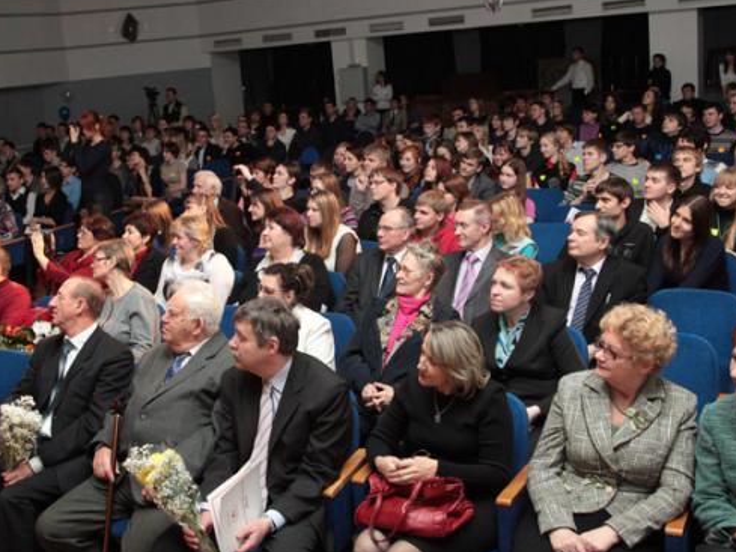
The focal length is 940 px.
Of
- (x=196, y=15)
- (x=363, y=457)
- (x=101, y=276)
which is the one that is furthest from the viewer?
(x=196, y=15)

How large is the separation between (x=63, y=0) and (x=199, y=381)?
13640 mm

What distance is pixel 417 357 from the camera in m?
3.61

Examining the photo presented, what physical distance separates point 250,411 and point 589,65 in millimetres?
12049

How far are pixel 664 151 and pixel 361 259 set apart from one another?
19.3 feet

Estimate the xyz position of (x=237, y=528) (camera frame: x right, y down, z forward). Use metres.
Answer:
(-0.42, 0.81, 3.03)

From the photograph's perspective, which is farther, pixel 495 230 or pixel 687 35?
pixel 687 35

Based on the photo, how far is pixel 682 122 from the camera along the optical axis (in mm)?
9917

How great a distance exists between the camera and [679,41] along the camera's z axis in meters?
13.0

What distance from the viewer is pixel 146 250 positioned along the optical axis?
5.89m

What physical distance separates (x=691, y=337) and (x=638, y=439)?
0.78 m

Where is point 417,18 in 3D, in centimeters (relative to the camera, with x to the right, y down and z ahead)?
(76, -398, 1445)

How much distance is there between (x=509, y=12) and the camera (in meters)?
13.8

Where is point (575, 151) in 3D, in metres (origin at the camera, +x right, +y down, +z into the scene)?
(1.97, -1.19, 9.03)

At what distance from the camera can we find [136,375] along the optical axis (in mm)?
3726

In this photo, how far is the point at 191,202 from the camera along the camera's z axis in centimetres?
622

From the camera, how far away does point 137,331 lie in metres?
4.47

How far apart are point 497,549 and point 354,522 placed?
48 cm

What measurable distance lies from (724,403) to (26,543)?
2.52m

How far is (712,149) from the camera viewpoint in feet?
29.4

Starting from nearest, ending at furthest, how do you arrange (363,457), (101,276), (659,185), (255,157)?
(363,457)
(101,276)
(659,185)
(255,157)

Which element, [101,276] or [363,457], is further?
[101,276]
